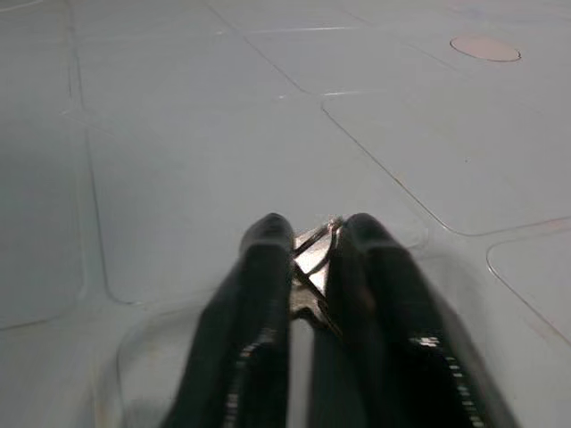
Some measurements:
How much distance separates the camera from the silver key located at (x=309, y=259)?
I'd estimate 4.5 in.
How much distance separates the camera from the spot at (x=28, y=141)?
I'd estimate 5.9 in.
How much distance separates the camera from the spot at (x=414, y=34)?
I'd estimate 11.3 in.
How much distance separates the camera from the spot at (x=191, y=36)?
I'd estimate 10.0 in.
